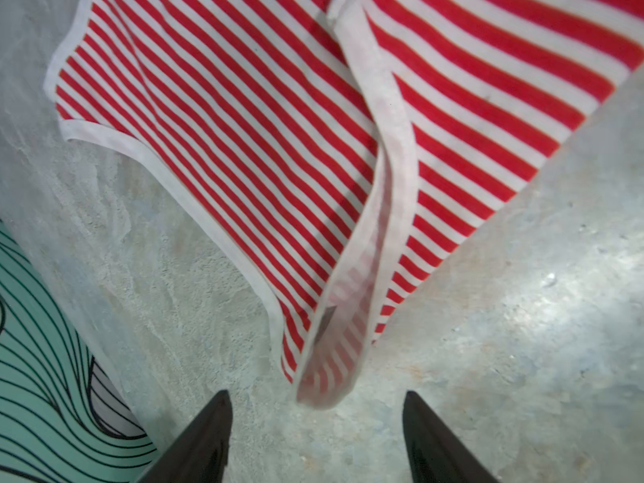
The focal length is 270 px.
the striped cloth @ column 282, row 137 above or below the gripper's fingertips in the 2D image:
above
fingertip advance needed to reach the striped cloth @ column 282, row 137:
9.4 cm
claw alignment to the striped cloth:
1.6 cm left; 7.1 cm up
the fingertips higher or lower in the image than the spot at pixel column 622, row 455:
higher
